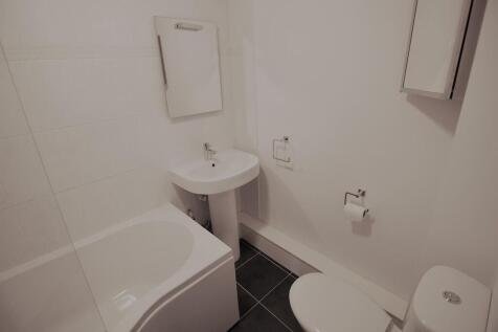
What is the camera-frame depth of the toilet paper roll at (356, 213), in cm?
124.0
